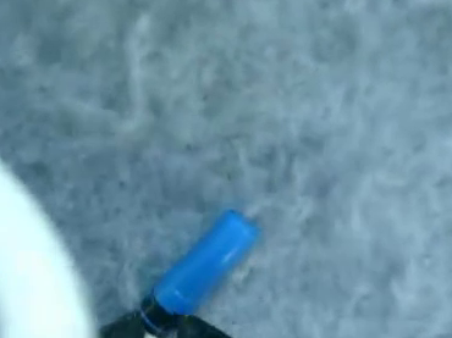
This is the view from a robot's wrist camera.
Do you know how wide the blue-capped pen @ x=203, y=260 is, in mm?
10 mm
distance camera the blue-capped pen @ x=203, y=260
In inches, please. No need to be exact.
5 in
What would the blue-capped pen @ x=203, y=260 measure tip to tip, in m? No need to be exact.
0.03 m
